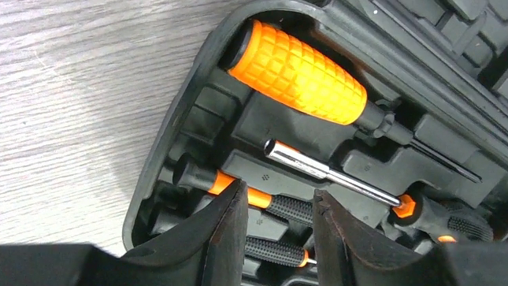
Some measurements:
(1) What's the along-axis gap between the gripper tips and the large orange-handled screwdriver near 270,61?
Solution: Roughly 2.6 centimeters.
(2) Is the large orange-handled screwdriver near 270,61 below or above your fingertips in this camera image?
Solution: Above.
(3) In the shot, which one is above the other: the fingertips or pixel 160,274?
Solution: The fingertips.
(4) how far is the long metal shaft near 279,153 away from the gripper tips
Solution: Roughly 1.9 centimeters.
